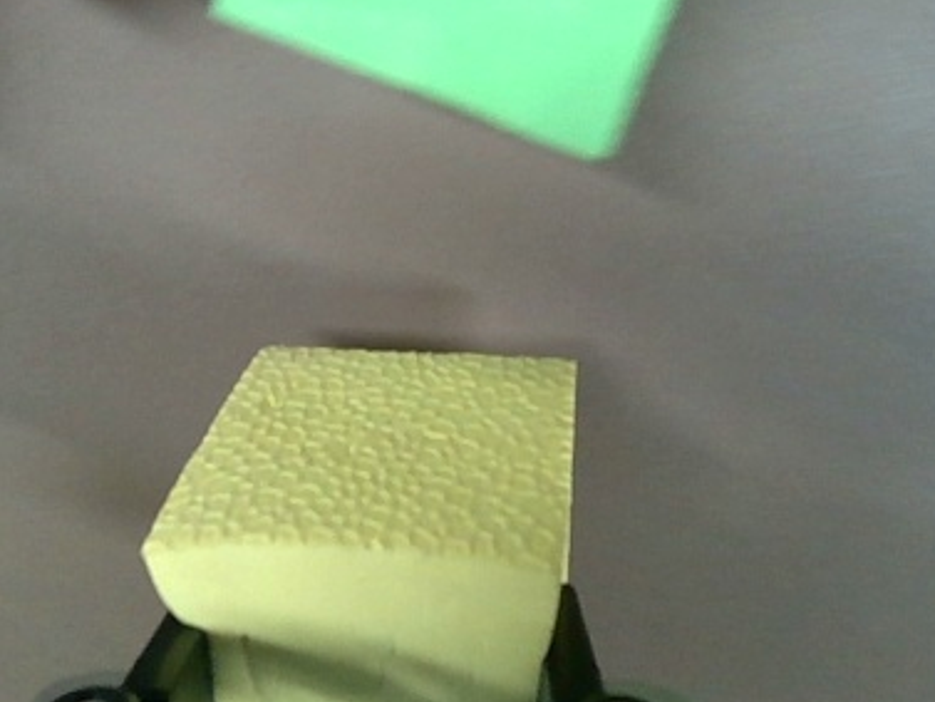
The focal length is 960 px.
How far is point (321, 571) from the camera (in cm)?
13.2
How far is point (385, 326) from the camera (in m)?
0.211
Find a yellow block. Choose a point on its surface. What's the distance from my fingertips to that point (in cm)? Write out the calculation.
Where the fingertips would meet: pixel (379, 662), depth ≈ 16.4 cm
Yellow block: pixel (363, 529), depth ≈ 13.3 cm
Ahead = object depth - fingertip depth = 13.3 - 16.4 = -3.1 cm
Right of the fingertips ≈ 0.0 cm
Down from the fingertips ≈ -3.0 cm
Total distance = √(ahead² + right² + down²) = √((-3.1)² + 0.0² + (-3.0)²) = 4.3 cm
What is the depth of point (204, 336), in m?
0.214
